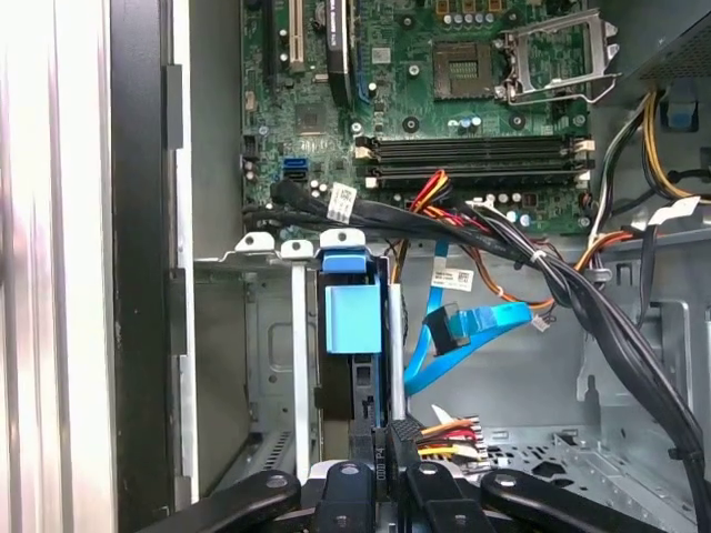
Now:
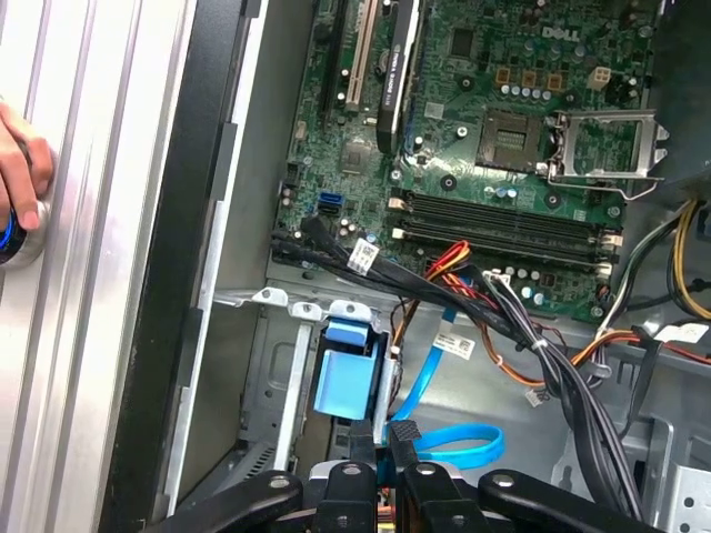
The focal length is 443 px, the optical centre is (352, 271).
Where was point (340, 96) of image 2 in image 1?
[283, 57]
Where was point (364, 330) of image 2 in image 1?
[362, 256]
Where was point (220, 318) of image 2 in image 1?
[206, 301]
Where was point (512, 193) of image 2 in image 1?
[477, 121]
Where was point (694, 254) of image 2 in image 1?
[664, 148]
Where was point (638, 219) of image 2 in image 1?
[603, 125]
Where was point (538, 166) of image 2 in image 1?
[496, 89]
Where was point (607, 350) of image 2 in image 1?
[602, 256]
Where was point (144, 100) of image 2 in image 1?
[79, 105]
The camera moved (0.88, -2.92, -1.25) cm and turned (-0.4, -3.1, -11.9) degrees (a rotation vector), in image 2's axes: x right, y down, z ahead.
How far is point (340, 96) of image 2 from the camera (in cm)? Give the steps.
Match in image 1: (283, 57)
Lens distortion: small
Without the rotation = (283, 57) rotated by (0.4, 3.1, 11.9) degrees = (353, 47)
Parallax in y = 47 − 96 = -49 px
Pixels from centre = 47 − 271 = -224 px
Depth = (focal length × move down − pixels from centre × move ahead) ÷ parallax = (443 × (-2.92) − (-224) × (-1.25)) ÷ (-49) = (-1293.56 − 280) ÷ (-49) = -1573.56 ÷ (-49) = 32.1 cm
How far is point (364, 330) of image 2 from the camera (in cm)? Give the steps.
Match in image 1: (362, 256)
Lens distortion: small
Without the rotation = (362, 256) rotated by (0.4, 3.1, 11.9) degrees = (389, 258)
Parallax in y = 258 − 330 = -72 px
Pixels from centre = 258 − 271 = -13 px
Depth = (focal length × move down − pixels from centre × move ahead) ÷ parallax = (443 × (-2.92) − (-13) × (-1.25)) ÷ (-72) = (-1293.56 − 16.25) ÷ (-72) = -1309.81 ÷ (-72) = 18.2 cm
